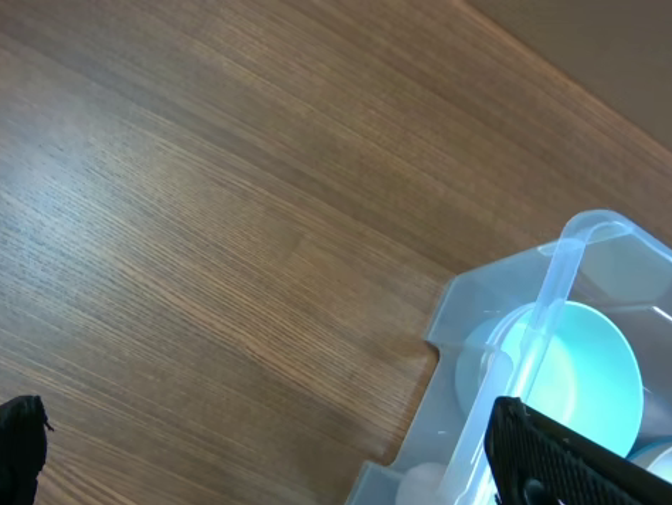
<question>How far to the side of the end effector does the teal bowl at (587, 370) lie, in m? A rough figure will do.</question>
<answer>right 0.24</answer>
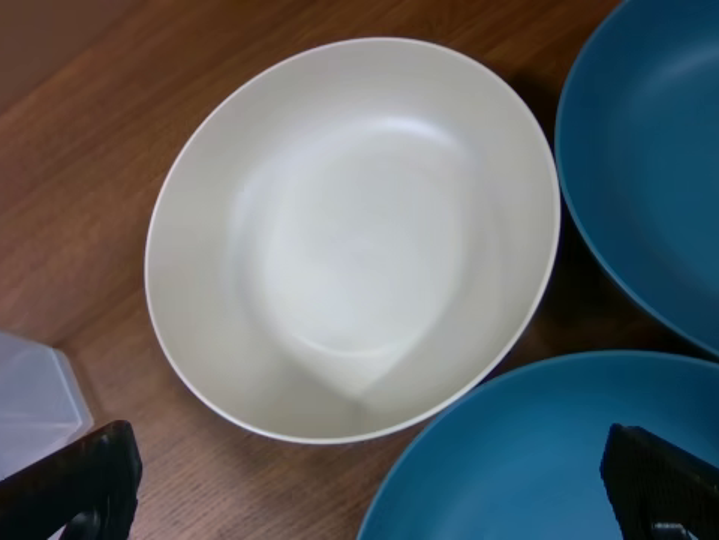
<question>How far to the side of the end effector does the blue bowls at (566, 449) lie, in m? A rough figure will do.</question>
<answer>right 0.08</answer>
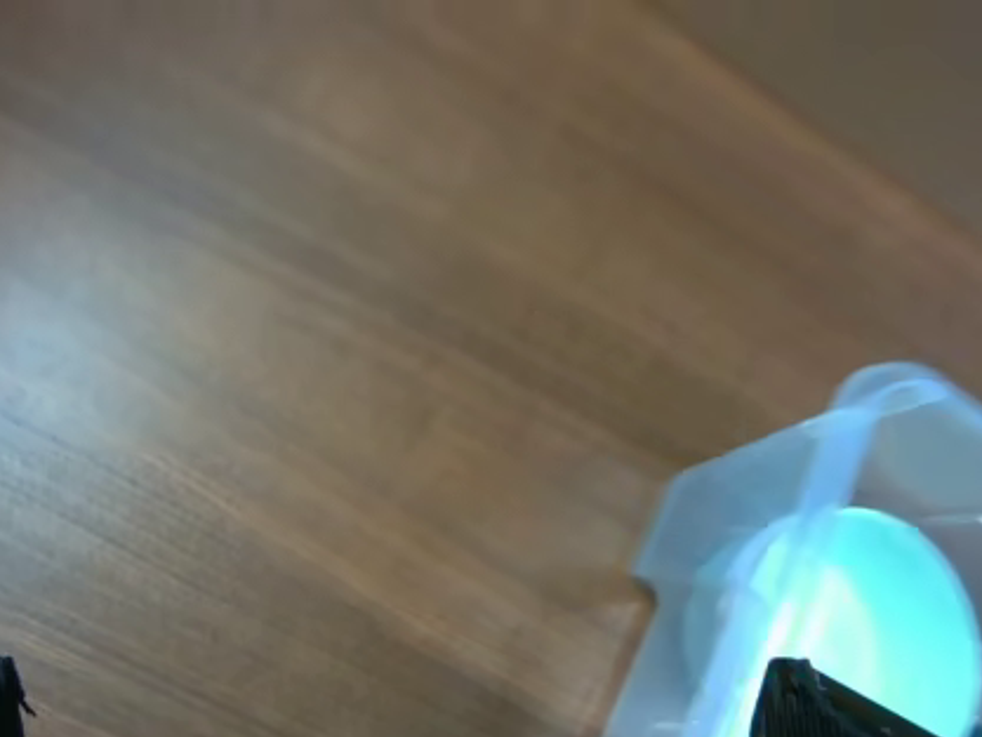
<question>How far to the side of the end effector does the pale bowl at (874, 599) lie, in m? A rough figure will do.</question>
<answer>right 0.23</answer>
